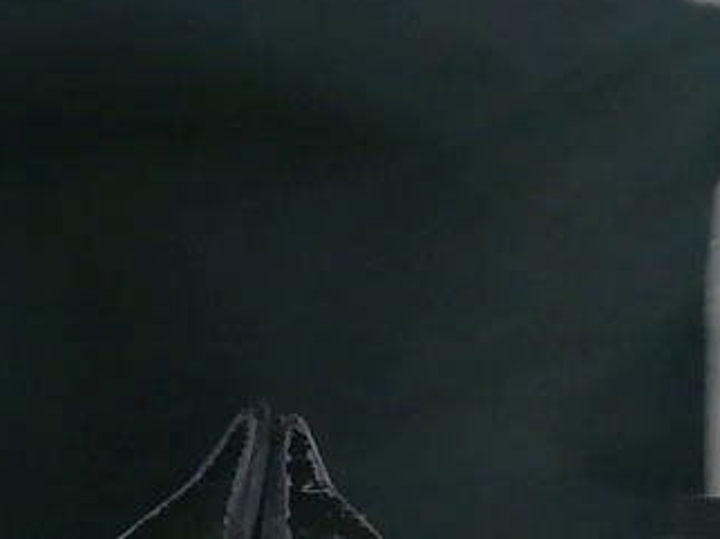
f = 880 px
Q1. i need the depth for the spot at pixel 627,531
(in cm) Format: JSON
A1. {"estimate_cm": 27.5}

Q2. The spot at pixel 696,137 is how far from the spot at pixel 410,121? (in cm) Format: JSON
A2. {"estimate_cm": 11.4}

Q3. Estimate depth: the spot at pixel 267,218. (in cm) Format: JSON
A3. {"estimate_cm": 20.0}

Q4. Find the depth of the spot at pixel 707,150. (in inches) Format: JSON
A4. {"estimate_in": 11.3}

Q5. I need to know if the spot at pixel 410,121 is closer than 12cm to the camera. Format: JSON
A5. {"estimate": false}

